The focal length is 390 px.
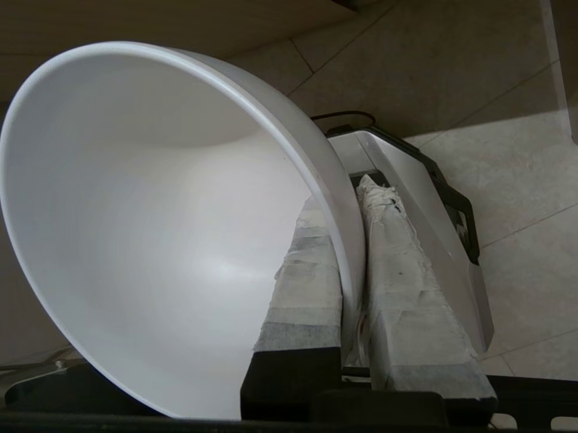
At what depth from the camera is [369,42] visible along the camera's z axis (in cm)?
100.1

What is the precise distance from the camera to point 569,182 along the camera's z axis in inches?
36.27

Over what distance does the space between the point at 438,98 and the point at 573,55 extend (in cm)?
31.4

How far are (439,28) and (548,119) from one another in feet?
1.131

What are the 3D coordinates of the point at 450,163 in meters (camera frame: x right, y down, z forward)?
(0.437, -0.142, 1.023)

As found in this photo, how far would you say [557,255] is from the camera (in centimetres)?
99.2

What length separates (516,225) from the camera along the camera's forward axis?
1008 mm

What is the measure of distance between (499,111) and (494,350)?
72.5cm

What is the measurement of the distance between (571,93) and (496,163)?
0.235 metres

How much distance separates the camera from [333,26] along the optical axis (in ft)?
3.325

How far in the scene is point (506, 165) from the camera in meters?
0.968

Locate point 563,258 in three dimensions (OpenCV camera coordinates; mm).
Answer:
(739, 115, 988)

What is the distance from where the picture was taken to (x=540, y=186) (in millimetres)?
950

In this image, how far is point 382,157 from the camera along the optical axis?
848 mm

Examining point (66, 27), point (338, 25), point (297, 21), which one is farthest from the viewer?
point (338, 25)

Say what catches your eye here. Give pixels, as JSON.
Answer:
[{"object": "dish", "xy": [159, 229]}]

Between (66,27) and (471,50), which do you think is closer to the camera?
(66,27)
